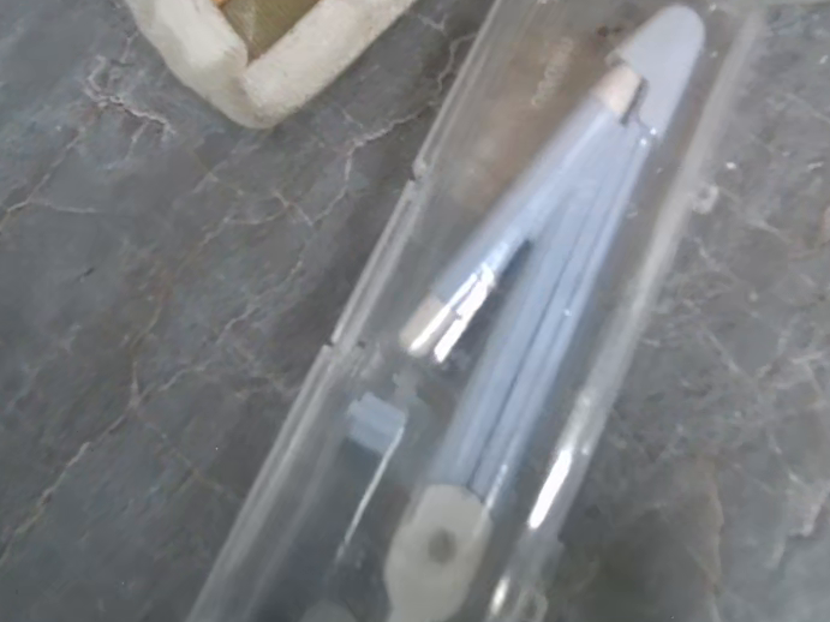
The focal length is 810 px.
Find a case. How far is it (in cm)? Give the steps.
Pixel: (380, 572)
Endpoints: (346, 308), (599, 431)
Size in the image = sqrt((599 - 346)**2 + (431 - 308)**2) = 281 px
Physical size ~ 4.8 cm
Depth = focal length * physical size / size in the image = 810 * 4.8 / 281 = 13.8 cm
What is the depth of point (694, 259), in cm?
14.5
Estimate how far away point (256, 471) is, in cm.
14.0
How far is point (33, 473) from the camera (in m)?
0.142
